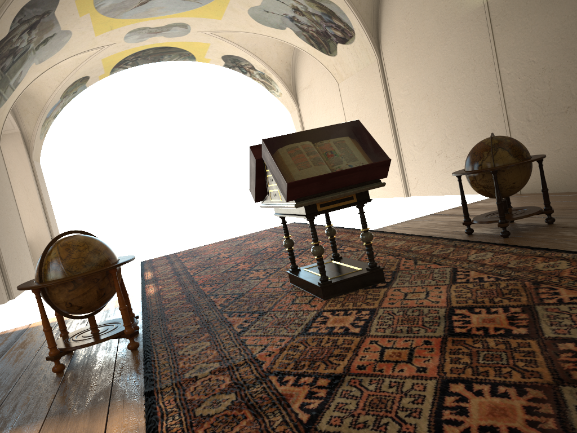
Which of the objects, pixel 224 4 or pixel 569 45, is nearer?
pixel 569 45

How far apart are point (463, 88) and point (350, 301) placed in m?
8.18

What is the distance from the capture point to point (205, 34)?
18.9 meters

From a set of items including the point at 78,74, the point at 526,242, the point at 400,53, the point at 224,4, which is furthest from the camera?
the point at 78,74

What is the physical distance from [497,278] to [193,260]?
7.93 metres

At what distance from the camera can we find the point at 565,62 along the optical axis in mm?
8840

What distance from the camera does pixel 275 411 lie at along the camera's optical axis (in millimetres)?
3305

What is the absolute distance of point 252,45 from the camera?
19992mm

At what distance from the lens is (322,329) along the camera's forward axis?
473 centimetres

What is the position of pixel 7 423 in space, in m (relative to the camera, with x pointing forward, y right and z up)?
(4.24, -2.38, -1.67)

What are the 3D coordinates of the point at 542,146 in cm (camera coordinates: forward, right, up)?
(978, 497, 157)

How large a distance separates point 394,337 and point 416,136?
10817 mm

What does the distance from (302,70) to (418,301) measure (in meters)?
17.5

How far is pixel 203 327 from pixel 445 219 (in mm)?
5644

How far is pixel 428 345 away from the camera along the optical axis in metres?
3.80

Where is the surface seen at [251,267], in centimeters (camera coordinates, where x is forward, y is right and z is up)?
(896, -67, -74)

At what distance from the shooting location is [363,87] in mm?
16059

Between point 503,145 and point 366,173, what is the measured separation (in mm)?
2552

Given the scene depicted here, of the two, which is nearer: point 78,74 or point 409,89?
point 409,89

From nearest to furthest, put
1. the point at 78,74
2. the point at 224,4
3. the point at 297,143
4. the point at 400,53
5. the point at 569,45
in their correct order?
1. the point at 297,143
2. the point at 569,45
3. the point at 400,53
4. the point at 224,4
5. the point at 78,74

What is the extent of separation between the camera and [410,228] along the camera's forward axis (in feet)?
30.9

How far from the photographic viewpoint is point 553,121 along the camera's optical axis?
30.8ft
